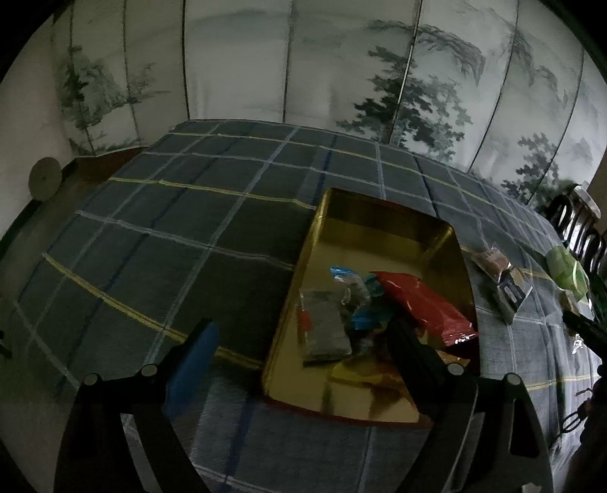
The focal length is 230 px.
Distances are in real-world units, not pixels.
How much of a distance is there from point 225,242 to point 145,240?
116 mm

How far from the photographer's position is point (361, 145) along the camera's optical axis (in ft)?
1.643

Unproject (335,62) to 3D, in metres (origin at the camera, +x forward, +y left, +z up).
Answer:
(0.706, -0.135, 0.804)

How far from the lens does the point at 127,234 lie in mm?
260

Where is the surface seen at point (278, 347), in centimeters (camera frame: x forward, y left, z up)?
(19.1, 2.1, -7.8)

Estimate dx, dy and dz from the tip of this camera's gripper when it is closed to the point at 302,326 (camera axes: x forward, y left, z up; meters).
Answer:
(0.055, 0.000, -0.022)

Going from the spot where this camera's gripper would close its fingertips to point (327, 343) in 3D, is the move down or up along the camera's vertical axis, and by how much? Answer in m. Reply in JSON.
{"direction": "down", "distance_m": 0.033}

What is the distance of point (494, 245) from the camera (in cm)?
31.8

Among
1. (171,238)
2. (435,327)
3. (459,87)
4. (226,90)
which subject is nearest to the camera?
(435,327)

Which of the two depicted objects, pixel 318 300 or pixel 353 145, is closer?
pixel 318 300

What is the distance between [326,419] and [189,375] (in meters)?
0.134

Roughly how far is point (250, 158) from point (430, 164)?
0.438 meters

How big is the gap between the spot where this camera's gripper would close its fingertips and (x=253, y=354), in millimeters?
87

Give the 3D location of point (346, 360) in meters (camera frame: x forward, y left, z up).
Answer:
(0.178, -0.036, -0.086)

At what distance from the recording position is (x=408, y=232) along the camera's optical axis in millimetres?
287

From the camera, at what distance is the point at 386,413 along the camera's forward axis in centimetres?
15.9

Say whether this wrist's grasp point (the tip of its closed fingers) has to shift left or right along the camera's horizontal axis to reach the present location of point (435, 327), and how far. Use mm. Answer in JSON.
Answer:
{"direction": "right", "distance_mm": 103}

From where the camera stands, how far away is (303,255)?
0.692 ft

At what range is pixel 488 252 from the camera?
0.281 m

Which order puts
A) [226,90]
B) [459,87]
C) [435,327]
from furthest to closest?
[226,90] → [459,87] → [435,327]

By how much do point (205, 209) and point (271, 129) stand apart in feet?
1.093

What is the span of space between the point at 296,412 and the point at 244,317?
0.099 meters

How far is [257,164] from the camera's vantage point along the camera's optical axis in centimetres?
39.3

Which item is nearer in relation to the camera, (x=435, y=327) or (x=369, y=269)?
(x=435, y=327)

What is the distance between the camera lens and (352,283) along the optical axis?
0.654 feet

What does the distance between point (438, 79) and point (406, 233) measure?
896mm
